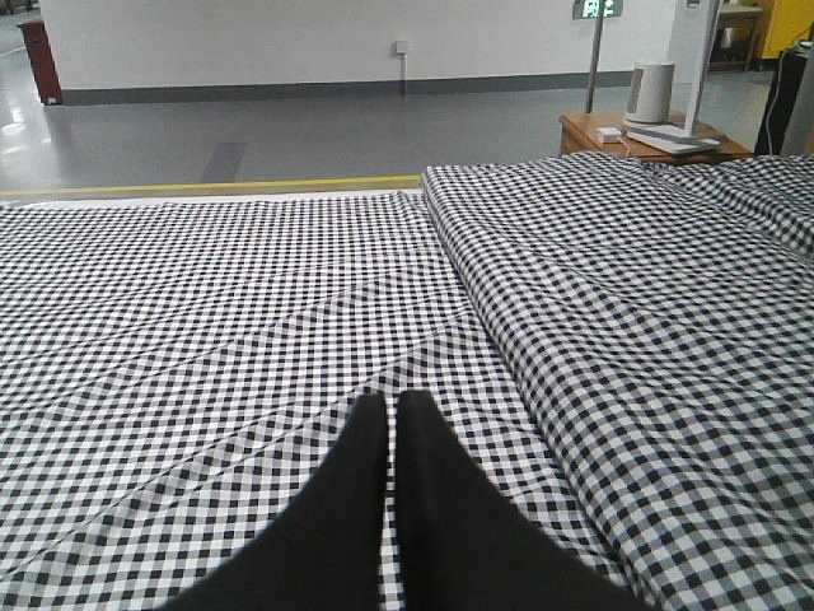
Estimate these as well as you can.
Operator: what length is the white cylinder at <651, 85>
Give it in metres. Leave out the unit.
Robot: 0.18
